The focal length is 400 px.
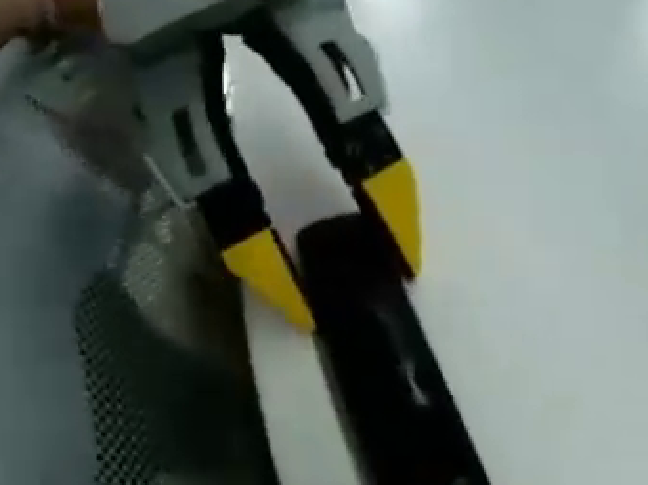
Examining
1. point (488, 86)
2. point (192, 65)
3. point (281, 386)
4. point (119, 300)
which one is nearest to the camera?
point (192, 65)

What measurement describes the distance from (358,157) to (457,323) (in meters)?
0.077

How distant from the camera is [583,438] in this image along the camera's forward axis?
0.375ft

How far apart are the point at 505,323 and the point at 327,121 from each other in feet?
0.353

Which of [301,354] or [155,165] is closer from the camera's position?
[155,165]

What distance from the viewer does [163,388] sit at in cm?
17.1

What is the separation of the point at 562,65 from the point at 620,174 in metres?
0.123

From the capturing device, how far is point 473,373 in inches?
5.56

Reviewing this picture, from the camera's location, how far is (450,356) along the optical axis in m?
0.147

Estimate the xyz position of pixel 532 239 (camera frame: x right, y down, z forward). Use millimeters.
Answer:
(95, -3, 169)

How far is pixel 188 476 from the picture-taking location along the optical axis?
14.7 cm

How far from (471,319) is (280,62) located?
132 mm

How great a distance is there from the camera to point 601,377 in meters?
0.125

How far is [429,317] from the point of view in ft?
0.522

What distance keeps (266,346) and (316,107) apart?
0.099m

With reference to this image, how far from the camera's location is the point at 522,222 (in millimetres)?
176

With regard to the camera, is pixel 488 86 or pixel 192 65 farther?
pixel 488 86

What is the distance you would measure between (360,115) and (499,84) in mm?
156

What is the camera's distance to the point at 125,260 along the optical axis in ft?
0.685

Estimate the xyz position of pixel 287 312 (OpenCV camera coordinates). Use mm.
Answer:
(-15, 27, 157)

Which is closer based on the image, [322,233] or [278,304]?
[278,304]

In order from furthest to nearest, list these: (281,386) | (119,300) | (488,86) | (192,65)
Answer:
(488,86) > (119,300) > (281,386) > (192,65)

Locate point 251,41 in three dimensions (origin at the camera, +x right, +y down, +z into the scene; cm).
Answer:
(-3.5, -8.4, 15.4)
